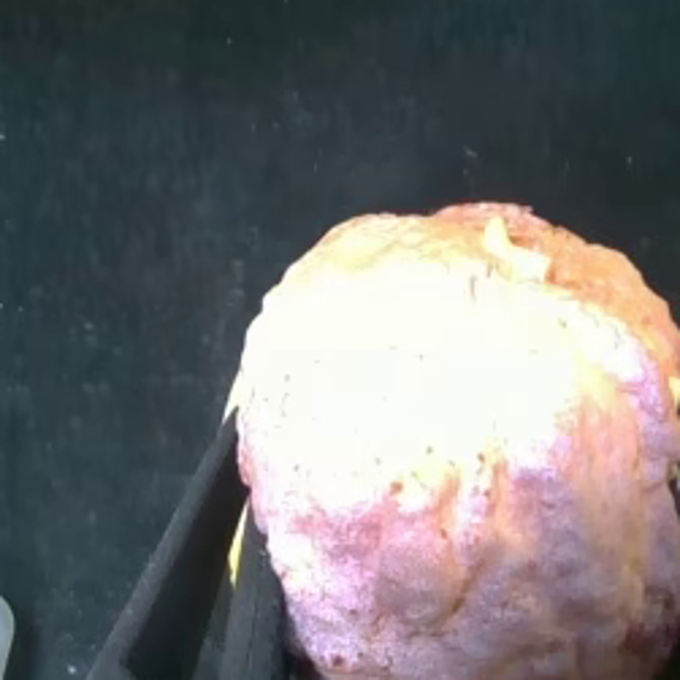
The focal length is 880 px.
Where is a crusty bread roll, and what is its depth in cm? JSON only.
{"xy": [456, 396], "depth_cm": 9.7}
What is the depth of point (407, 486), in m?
0.093
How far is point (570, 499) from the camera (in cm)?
9.6
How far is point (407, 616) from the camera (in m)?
0.097
